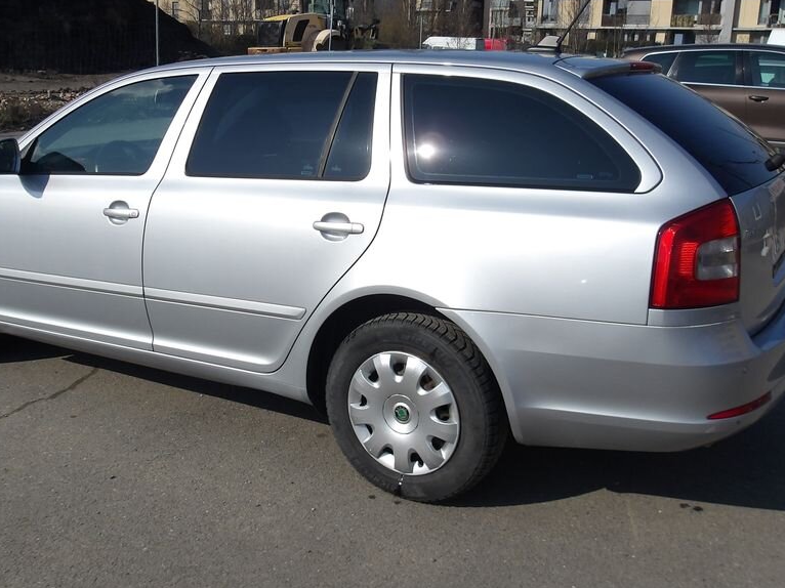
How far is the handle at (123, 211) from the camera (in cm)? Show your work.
Edge pixels: (103, 210), (139, 212)
Actual size ≈ 13.7 cm
Apparent size = √((139 − 103)² + (212 − 210)²) = 36 px
Focal length ≈ 820 px
Distance from the camera = focal length × actual size / apparent size = 820 × 13.7 / 36 = 312.1 cm
